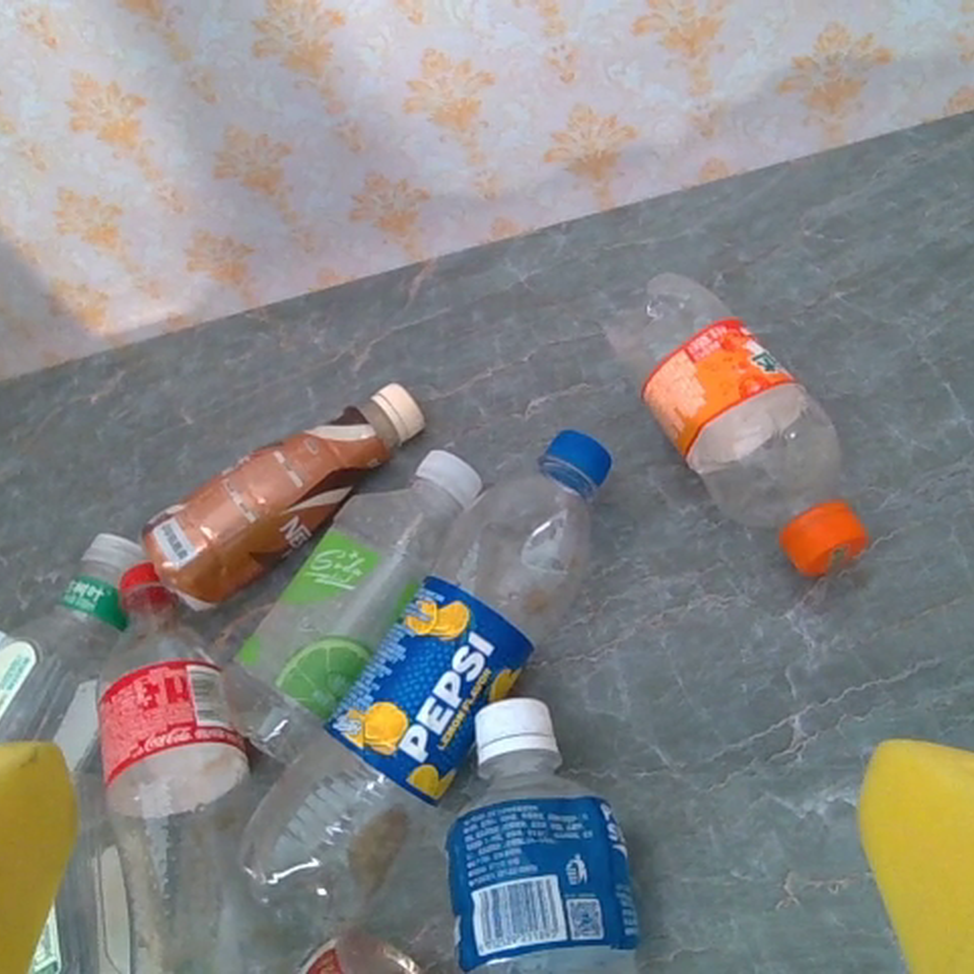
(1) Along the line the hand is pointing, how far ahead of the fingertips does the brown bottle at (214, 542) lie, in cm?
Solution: Something like 28.3 centimeters.
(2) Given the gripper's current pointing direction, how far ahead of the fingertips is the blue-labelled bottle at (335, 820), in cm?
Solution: 14.4 centimeters or so.
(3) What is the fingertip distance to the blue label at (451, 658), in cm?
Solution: It's 22.5 centimeters.
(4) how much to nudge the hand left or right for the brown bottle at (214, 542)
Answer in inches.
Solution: From here, 5.0 inches left.
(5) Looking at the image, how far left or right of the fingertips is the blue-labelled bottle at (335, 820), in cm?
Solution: Approximately 4.8 centimeters left.
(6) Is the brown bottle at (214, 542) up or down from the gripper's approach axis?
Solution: It's down.
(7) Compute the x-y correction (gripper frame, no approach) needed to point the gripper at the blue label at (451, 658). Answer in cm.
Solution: The gripper should go 0.5 centimeters left and 12.9 centimeters down.
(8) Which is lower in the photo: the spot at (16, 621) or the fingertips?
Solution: The fingertips are lower in the photo.
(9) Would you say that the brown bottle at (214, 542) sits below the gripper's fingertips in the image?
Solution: No.
